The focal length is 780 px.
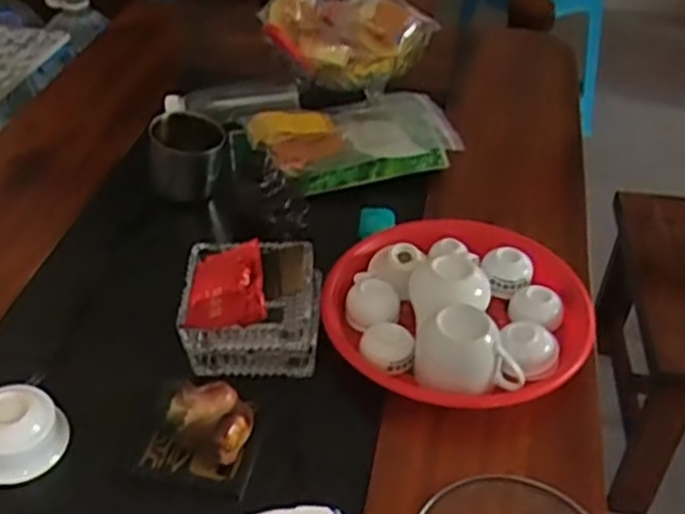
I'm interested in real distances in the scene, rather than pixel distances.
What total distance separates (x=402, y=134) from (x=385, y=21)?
0.15 metres

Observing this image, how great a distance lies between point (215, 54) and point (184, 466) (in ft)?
2.67

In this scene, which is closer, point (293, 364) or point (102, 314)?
point (293, 364)

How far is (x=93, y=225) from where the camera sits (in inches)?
34.43

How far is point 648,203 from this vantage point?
55.62 inches

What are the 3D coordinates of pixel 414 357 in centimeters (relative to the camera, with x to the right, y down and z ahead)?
(6.5, 9.1, 70.9)

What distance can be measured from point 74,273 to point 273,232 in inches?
8.57

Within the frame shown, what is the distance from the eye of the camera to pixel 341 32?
1061 mm

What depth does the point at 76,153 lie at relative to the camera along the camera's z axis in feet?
3.29

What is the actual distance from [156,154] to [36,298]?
0.21 meters

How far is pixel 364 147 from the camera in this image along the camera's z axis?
99.6cm

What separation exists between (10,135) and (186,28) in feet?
1.04

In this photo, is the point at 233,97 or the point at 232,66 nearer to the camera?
the point at 233,97

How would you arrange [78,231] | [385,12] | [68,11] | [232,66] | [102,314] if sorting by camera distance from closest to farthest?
[102,314] → [78,231] → [385,12] → [232,66] → [68,11]

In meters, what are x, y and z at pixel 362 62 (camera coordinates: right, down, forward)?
(0.026, -0.251, 1.013)

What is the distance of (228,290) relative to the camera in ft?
2.32

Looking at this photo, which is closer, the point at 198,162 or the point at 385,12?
the point at 198,162

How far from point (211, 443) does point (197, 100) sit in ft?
1.75

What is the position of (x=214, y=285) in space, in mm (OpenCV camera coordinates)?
(-118, 26, 720)

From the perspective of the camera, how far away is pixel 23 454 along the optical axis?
644 millimetres

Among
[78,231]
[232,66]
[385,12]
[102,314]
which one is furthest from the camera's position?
[232,66]

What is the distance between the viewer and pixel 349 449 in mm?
659

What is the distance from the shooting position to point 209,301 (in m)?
0.71
